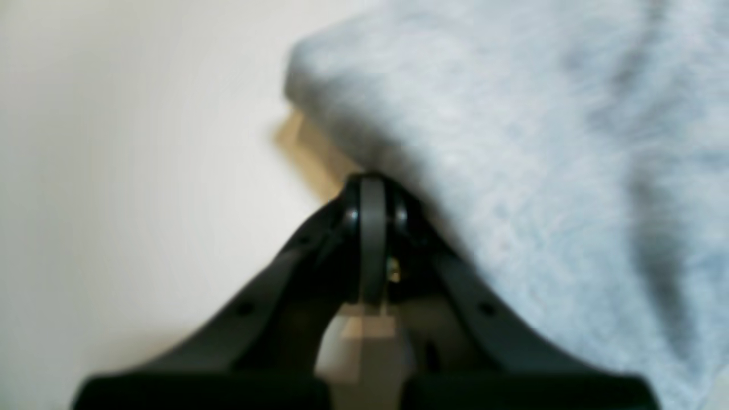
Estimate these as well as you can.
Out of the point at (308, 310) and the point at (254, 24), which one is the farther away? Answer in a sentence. Between the point at (308, 310) and the point at (254, 24), the more distant from the lens is the point at (254, 24).
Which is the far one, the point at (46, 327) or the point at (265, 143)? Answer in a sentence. Of the point at (46, 327) and the point at (265, 143), the one sitting further away is the point at (46, 327).
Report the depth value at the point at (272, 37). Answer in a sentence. The point at (272, 37) has a depth from the camera of 123 millimetres.
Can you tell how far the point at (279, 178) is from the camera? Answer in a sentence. The camera sees the point at (279, 178) at a depth of 120 millimetres.
